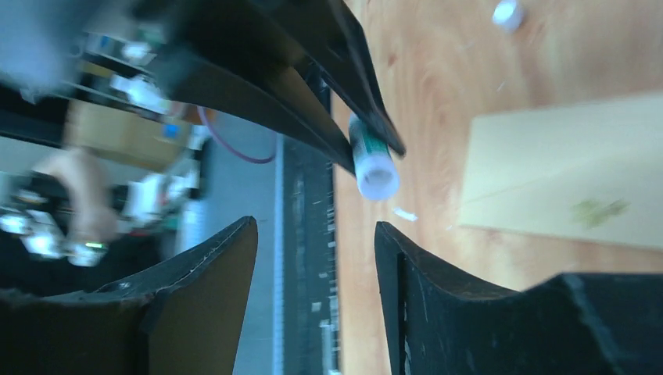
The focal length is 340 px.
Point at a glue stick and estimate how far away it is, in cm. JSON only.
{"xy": [378, 180], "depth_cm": 15.4}
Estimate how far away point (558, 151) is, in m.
0.272
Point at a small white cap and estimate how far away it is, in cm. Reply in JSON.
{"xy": [507, 16], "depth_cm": 31.0}
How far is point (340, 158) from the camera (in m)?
0.174
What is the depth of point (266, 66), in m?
0.153
